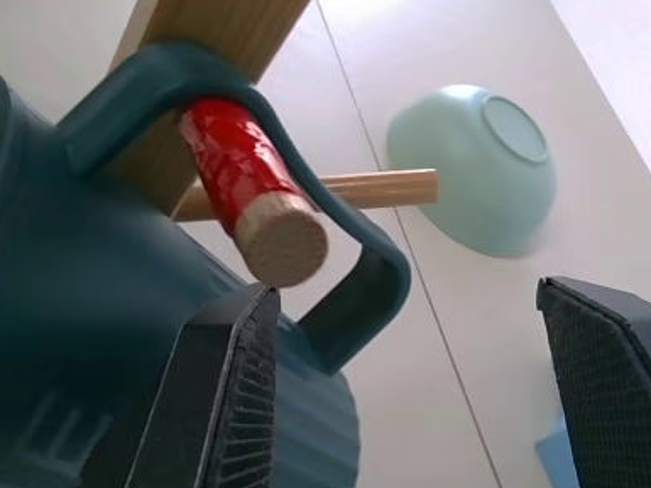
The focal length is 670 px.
What is the depth value of the spot at pixel (222, 166), in inches?
Answer: 3.8
Estimate how far from the lens the spot at pixel (389, 254) is. Use inches.
Answer: 5.7
Compute the depth of the spot at pixel (142, 10) in camera coordinates. Use inches.
Answer: 5.1
The spot at pixel (19, 174): more than 2.2 inches from the lens or not? True or false?
Answer: true
From this vantage point, how far off is the spot at pixel (198, 478), in inches?
Answer: 2.4
How far away does the spot at pixel (503, 152) sit from the point where this was shot, in inches?
Answer: 16.8
What's the as-the-crow-flies distance from the spot at pixel (646, 313) to the spot at pixel (198, 478), in inches?
Answer: 2.1
Can you estimate how far the spot at pixel (19, 174) is from the spot at pixel (389, 254), in inches?
Answer: 3.0
